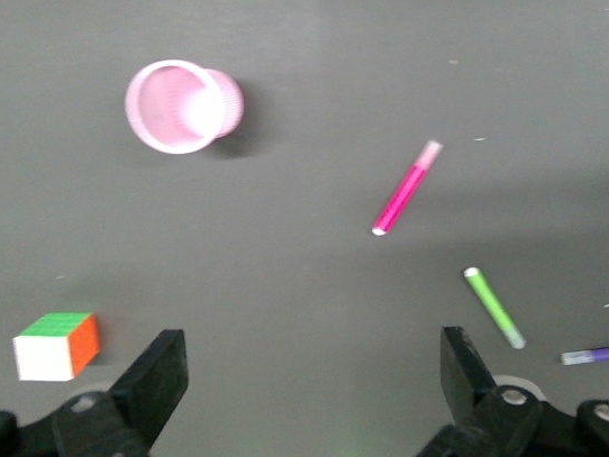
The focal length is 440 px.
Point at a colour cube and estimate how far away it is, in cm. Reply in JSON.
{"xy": [56, 345], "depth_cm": 52.3}
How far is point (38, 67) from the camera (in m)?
0.506
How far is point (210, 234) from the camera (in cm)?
55.3
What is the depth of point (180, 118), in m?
0.514
